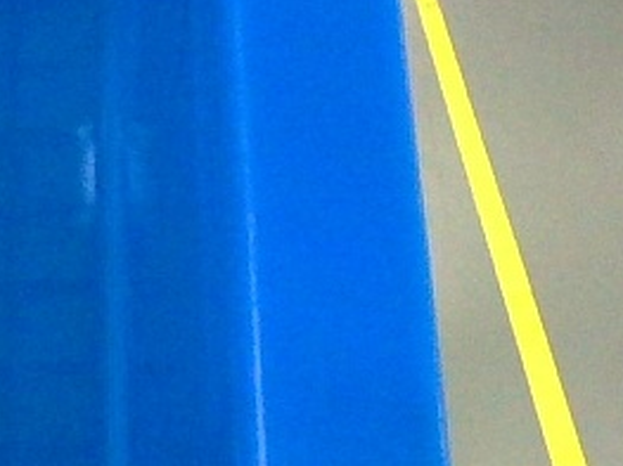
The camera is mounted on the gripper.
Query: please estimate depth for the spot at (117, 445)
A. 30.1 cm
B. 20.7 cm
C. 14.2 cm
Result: B
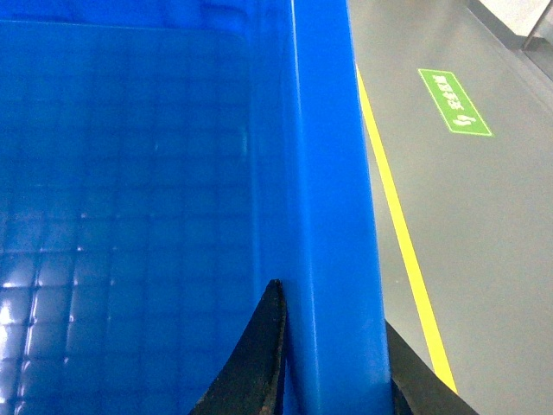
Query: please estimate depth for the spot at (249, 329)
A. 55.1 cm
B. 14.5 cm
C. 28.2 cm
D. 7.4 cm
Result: D
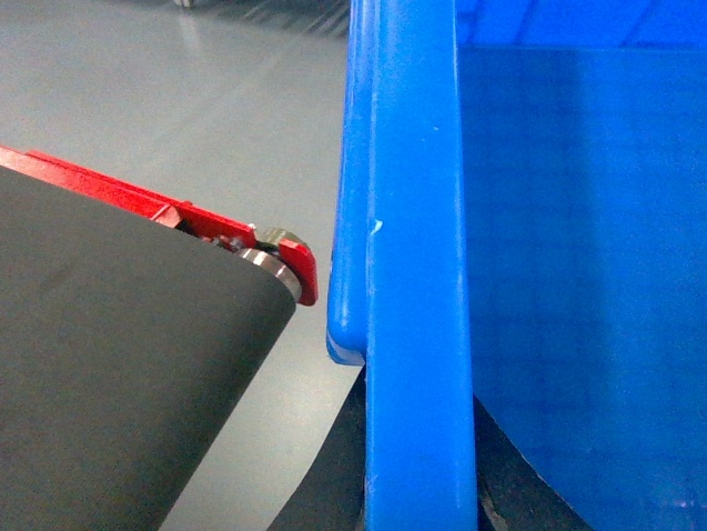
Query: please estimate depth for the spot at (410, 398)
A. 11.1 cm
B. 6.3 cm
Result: B
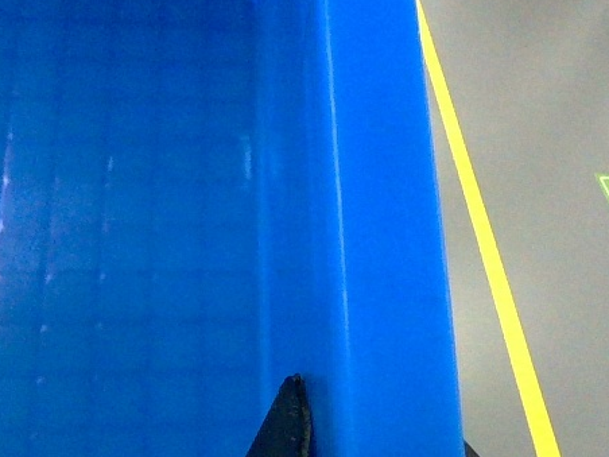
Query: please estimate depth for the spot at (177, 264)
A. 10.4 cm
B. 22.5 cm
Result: B
